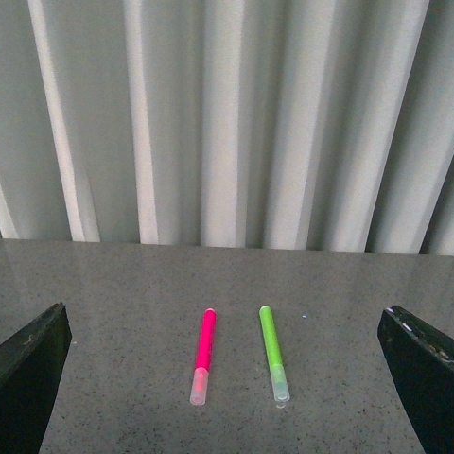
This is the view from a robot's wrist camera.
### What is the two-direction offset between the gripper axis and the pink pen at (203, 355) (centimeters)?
The gripper should go 0.9 centimeters to the right and 25.9 centimeters down.

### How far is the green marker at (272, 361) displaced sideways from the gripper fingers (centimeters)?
Just about 8.4 centimeters to the right.

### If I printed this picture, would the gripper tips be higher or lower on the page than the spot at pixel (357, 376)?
The gripper tips are higher in the picture.

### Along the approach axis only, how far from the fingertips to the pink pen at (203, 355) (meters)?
Approximately 0.218 meters.

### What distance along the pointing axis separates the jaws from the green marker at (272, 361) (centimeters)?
Approx. 20.9 centimeters.

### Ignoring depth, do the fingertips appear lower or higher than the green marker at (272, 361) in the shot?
The fingertips are higher in the shot.

